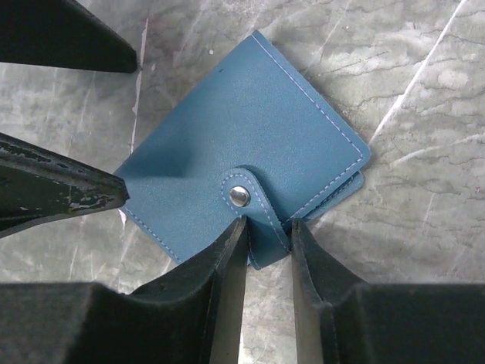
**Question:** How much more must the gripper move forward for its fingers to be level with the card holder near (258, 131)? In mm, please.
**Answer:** 26 millimeters

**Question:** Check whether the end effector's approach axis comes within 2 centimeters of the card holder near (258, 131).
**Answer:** no

